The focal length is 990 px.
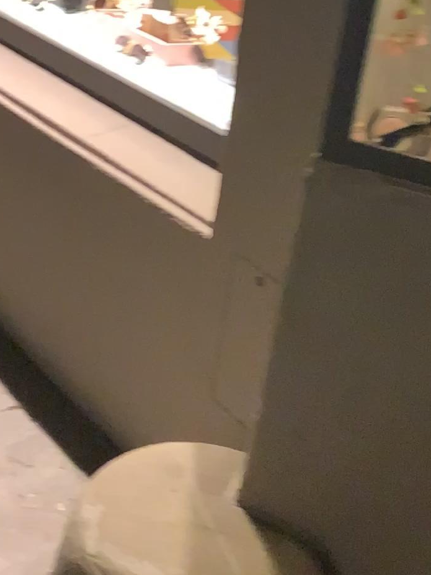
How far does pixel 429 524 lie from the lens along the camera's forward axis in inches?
50.4

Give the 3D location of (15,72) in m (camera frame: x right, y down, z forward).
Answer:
(-0.47, -0.50, 2.31)

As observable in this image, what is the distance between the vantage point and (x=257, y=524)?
1.35 m

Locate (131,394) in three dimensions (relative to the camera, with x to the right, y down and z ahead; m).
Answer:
(-0.16, 0.21, 1.96)

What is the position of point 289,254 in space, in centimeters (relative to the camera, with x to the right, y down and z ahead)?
(9, -4, 123)

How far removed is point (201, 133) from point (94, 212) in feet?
0.89

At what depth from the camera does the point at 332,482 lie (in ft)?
4.32

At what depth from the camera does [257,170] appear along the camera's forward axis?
155 centimetres

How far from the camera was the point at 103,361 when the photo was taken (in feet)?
6.71

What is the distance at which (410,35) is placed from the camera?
1.21 meters

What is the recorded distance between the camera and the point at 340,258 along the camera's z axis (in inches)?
47.0

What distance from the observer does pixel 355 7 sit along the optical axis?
3.94 feet

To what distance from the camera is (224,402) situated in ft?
5.73

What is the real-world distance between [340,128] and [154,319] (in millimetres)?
682
